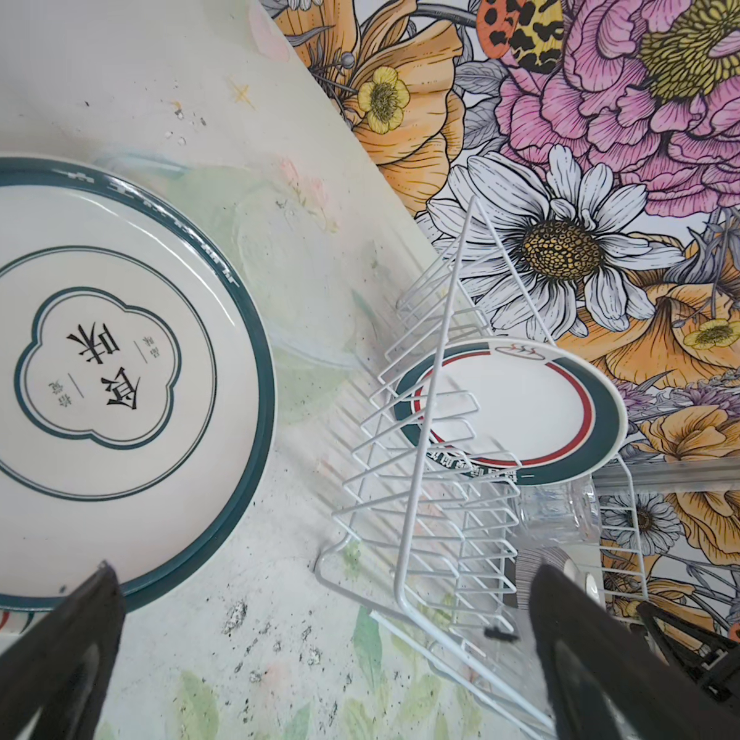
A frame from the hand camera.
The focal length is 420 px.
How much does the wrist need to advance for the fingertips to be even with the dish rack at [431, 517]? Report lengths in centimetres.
22.3
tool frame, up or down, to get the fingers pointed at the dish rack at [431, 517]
down
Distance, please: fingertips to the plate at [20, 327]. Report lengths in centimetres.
17.4
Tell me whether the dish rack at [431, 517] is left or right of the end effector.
right
